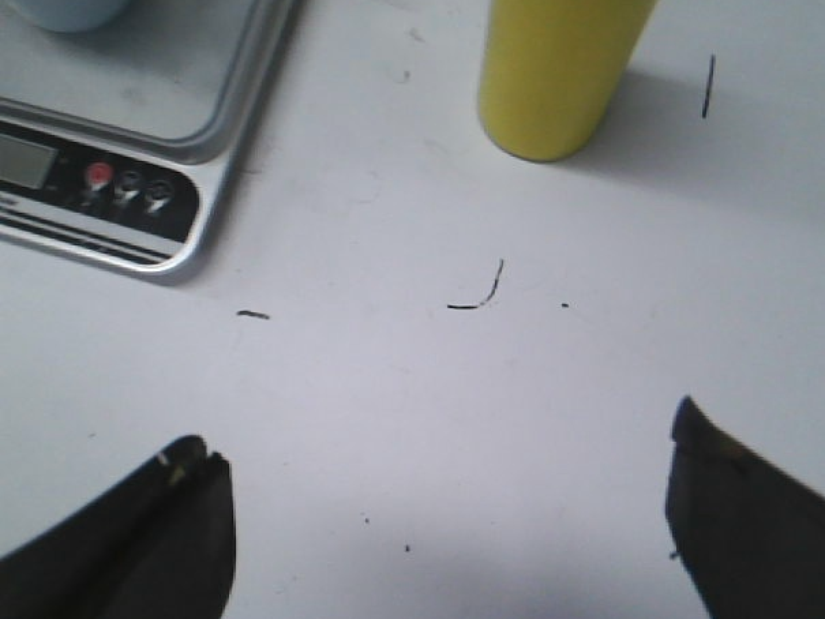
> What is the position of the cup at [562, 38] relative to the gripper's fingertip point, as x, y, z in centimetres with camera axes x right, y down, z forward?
(4.5, -12.7, 13.4)
